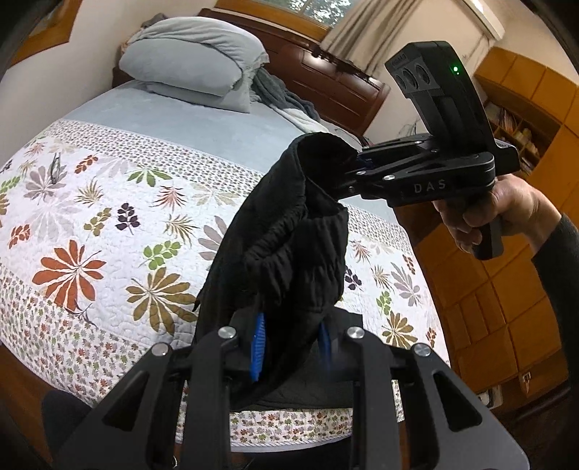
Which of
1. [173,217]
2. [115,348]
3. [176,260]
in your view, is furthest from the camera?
[173,217]

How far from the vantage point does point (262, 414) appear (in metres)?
0.298

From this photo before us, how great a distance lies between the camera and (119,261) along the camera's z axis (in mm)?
347

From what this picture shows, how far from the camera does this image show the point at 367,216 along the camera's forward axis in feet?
2.911

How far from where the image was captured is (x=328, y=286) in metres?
0.098

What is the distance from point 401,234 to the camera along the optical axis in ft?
3.094

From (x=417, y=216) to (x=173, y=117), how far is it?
2.398 metres

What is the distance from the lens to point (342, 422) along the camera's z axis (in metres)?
0.332

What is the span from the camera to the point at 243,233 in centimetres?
11.1

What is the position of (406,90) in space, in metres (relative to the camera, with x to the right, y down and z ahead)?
(0.099, -0.127, 0.142)

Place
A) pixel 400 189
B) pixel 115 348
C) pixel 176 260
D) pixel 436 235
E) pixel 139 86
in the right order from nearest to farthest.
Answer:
pixel 400 189, pixel 115 348, pixel 176 260, pixel 139 86, pixel 436 235

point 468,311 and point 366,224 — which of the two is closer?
point 366,224

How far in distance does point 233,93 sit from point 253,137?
319 mm

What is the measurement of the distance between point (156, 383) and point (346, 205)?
0.878 m

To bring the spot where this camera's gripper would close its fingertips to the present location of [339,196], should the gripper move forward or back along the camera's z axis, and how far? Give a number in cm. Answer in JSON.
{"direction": "forward", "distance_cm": 2.2}

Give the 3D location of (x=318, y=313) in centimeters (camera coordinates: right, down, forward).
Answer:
(1.2, 3.3, 9.3)

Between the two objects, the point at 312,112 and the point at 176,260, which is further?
the point at 312,112

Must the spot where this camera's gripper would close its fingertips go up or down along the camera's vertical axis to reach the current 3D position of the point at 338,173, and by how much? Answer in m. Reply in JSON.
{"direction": "up", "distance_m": 0.082}

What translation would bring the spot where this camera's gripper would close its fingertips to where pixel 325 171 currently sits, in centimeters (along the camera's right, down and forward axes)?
(2.5, -8.2, 2.3)

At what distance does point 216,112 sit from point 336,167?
1.061 m

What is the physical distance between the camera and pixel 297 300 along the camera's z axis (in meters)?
0.095

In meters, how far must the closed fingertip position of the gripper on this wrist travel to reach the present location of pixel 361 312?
0.475

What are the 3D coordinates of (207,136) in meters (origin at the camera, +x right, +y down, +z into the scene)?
(-0.334, -0.407, 0.784)

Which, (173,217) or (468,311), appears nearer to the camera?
(173,217)

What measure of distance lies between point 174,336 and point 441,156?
42.8cm

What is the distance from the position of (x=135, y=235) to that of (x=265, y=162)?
570 mm

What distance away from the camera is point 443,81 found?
0.281ft
